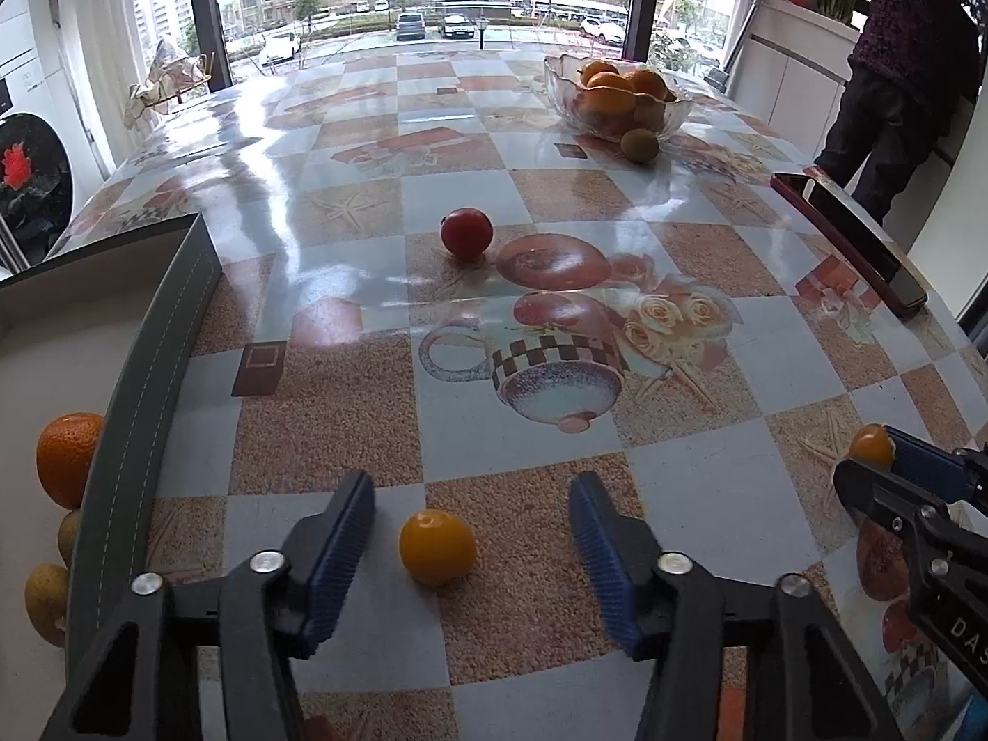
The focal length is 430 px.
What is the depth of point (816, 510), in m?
0.116
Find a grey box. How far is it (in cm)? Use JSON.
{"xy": [140, 380], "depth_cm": 11.5}
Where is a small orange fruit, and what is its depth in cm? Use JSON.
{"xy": [436, 546], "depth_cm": 10.0}
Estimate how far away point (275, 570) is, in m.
0.069
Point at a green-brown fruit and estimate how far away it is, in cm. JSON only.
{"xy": [640, 145], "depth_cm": 25.5}
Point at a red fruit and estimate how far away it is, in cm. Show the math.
Position in the image: (466, 232)
Opposite edges: (450, 212), (483, 254)
Span in pixels = sqrt((483 - 450)^2 + (254 - 212)^2) = 53 px
Real span ≈ 2.4 cm
Depth = focal length * real span / span in pixels = 430 * 2.4 / 53 = 19.5 cm
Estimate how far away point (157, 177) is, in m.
0.277
